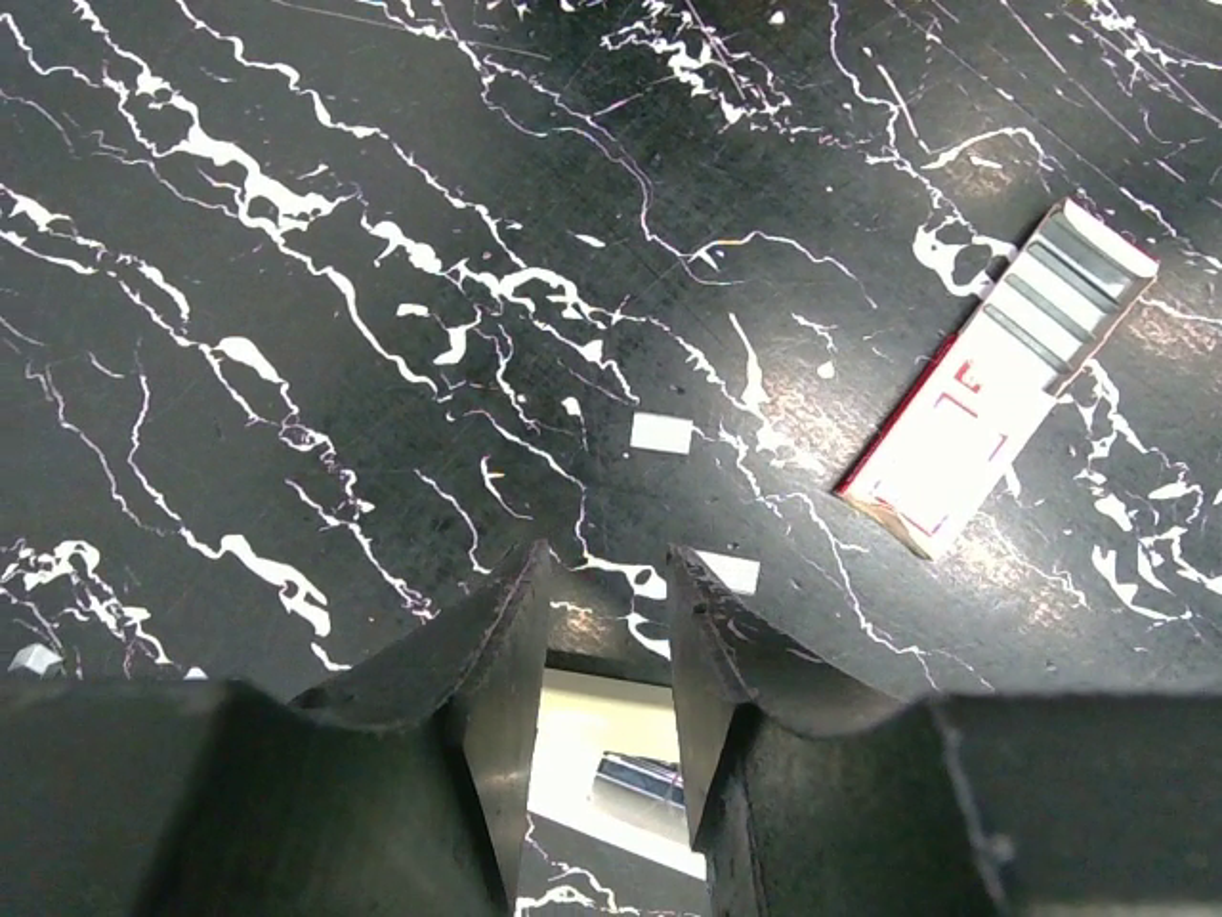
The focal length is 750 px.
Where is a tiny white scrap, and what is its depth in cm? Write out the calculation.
Pixel: (655, 430)
Opposite edges: (633, 429), (690, 437)
Span in the image = √((690 − 633)² + (437 − 429)²) = 58 px
Physical span ≈ 2.0 cm
Distance from the camera = focal length × physical span ÷ span in the image = 750 × 2.0 ÷ 58 = 25.9 cm
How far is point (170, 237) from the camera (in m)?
0.28
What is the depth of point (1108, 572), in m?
0.26
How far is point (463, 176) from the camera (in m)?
0.27
